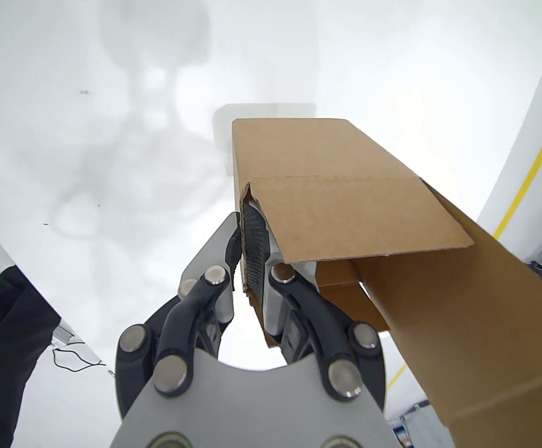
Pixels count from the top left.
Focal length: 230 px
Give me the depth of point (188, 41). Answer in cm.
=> 14.9 centimetres
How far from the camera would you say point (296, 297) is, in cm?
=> 7.8 centimetres
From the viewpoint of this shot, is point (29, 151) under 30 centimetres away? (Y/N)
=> Y
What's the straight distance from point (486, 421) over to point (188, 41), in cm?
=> 25.2 centimetres
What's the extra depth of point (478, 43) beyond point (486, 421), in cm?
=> 12.3 centimetres
